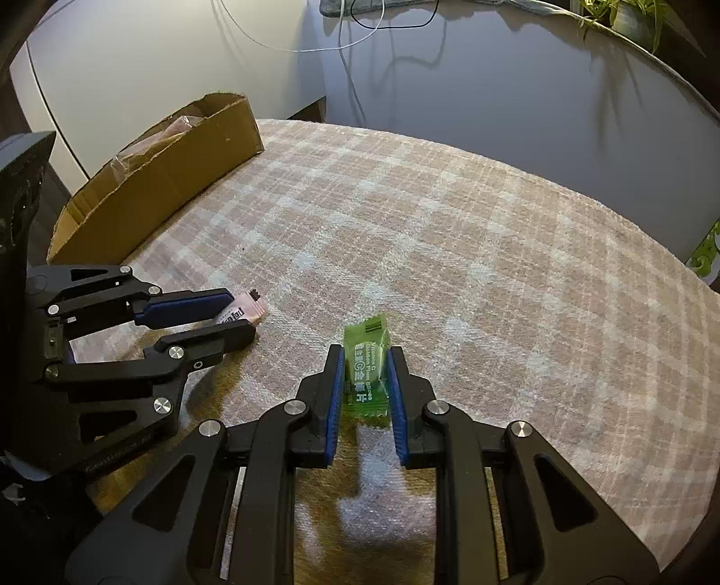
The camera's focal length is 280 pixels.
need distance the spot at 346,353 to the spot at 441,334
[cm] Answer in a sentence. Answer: The straight-line distance between the spot at 346,353 and the spot at 441,334 is 4.7 centimeters.
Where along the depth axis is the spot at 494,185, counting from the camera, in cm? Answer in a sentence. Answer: From the lens, the spot at 494,185 is about 18.5 centimeters away.
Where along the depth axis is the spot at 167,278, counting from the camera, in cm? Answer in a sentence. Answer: The z-distance from the camera to the spot at 167,278 is 17.2 centimeters.
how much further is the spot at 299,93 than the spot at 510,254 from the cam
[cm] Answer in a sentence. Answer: The spot at 299,93 sits deeper in the scene than the spot at 510,254, by 42.7 centimeters.
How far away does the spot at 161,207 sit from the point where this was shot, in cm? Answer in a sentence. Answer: From the lens, the spot at 161,207 is about 19.9 centimeters away.
